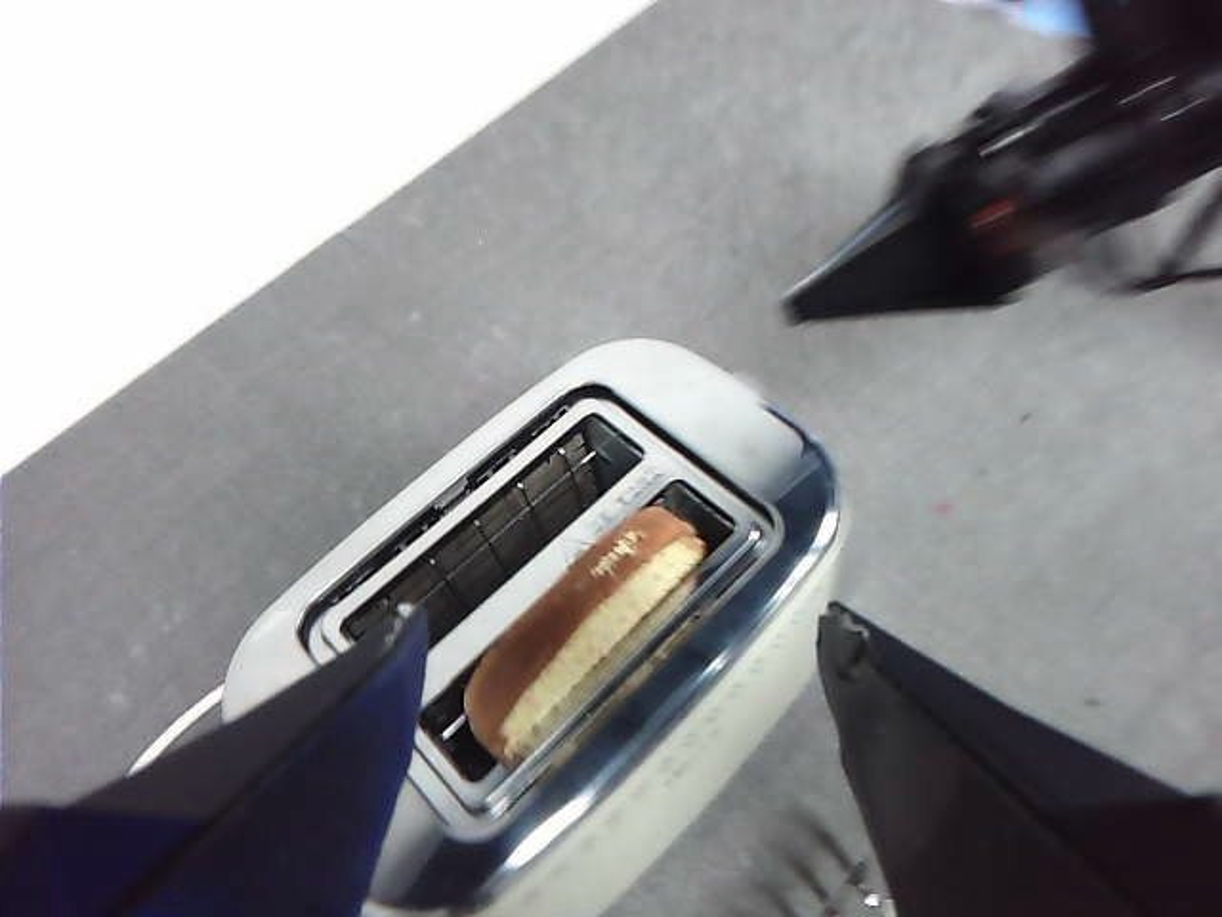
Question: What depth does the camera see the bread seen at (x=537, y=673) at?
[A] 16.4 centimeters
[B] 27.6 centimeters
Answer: B

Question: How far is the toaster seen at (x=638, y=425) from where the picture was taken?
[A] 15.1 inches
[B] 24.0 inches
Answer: A

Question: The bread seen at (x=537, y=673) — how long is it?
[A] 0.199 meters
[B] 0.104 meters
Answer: B

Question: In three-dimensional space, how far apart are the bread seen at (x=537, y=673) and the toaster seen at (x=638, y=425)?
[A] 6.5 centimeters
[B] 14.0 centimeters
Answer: B

